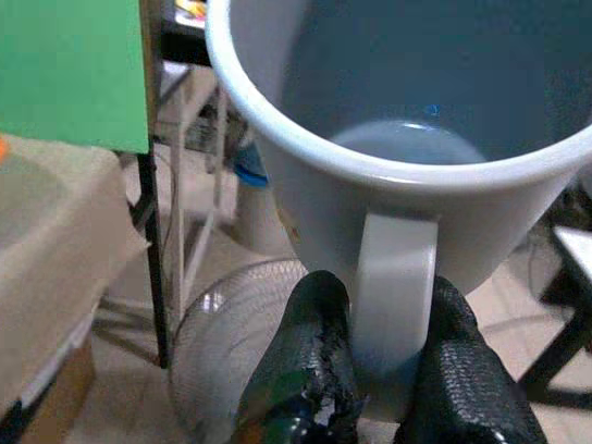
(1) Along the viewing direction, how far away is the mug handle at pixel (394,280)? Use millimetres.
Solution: 68 mm
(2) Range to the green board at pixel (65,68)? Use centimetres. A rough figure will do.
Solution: 37 cm
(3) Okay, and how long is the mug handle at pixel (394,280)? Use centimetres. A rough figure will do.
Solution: 3 cm
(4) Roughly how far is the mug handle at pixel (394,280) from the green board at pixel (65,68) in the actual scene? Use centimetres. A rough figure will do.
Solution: 42 cm
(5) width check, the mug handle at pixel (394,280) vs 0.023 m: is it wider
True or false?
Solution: False
